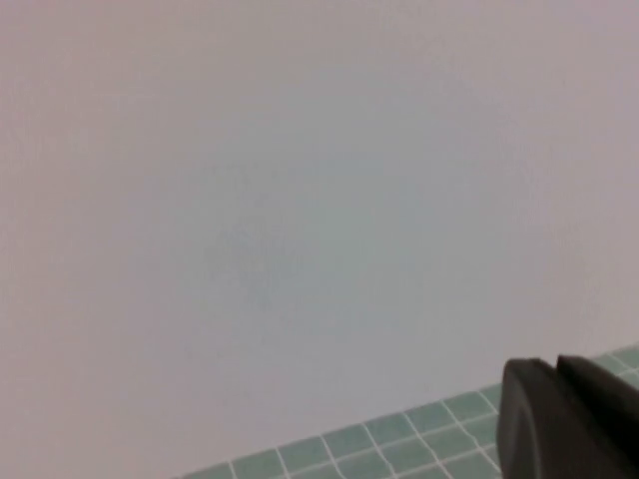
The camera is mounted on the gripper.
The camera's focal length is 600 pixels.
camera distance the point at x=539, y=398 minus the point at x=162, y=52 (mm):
-359
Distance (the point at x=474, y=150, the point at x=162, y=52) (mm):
289
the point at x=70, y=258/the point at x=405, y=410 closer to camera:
point at x=70, y=258
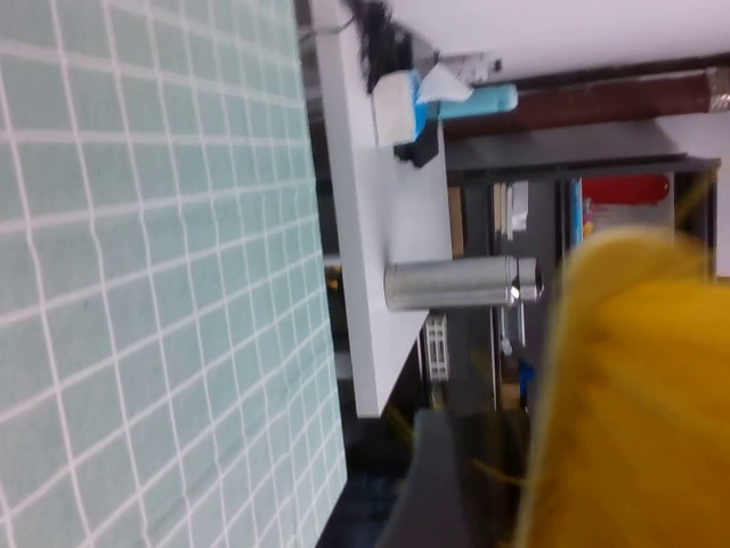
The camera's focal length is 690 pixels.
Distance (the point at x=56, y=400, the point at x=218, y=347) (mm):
171
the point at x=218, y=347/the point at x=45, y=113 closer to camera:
point at x=45, y=113
